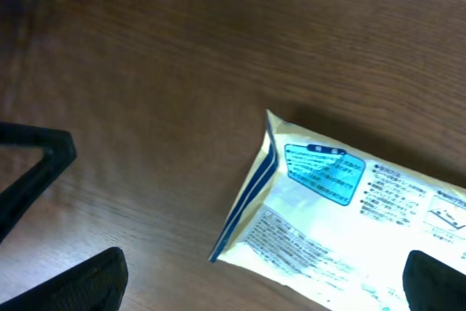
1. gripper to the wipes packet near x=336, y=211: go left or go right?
Right
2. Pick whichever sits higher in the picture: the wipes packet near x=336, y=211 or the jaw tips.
The wipes packet near x=336, y=211
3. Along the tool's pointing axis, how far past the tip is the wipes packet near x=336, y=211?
10cm
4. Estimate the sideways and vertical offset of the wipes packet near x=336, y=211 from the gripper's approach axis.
5cm to the right, 5cm down
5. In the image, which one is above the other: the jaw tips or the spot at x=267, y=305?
The jaw tips
